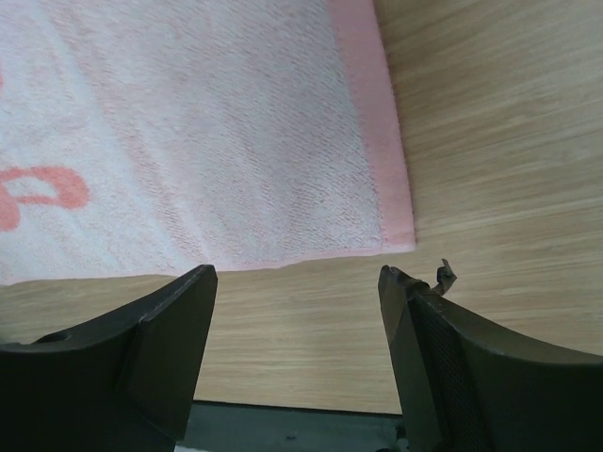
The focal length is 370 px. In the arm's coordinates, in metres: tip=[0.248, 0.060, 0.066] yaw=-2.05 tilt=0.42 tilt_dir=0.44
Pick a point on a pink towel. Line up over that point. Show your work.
Pink towel: pixel (181, 134)
Spot straight below the gripper: (333, 202)
Gap right in the image ≈ -0.084 m
Gap up in the image ≈ 0.027 m
Image right, in the arm's axes = (cos(yaw), sin(yaw)) = (cos(-2.05), sin(-2.05)) = (-0.461, -0.887)
Image up, in the arm's axes = (-sin(yaw), cos(yaw)) = (0.887, -0.461)
Move = gap right × image right + gap up × image up = -0.084 × (-0.461, -0.887) + 0.027 × (0.887, -0.461) = (0.063, 0.062) m
New position = tip + move = (0.248, 0.060) + (0.063, 0.062) = (0.311, 0.122) m
Length of the move = √(0.063² + 0.062²) = 0.088 m
Lined up already (within 0.02 m)? 0.088 ≥ 0.02, so no
